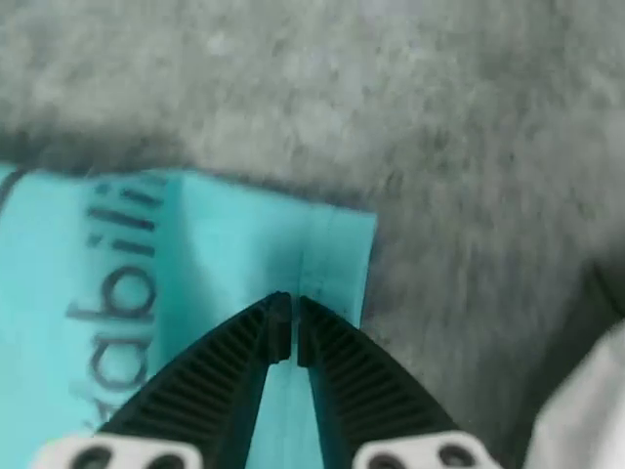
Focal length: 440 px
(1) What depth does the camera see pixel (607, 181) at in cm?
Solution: 13.1 cm from the camera.
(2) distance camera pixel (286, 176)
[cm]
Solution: It's roughly 12.4 cm from the lens.
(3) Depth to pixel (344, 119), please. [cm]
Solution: Maybe 12.2 cm.
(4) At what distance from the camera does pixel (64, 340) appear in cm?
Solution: It's 12.3 cm away.
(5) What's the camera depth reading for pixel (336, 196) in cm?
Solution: About 12.6 cm.
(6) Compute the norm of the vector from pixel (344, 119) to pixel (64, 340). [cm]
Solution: I'd say 9.9 cm.
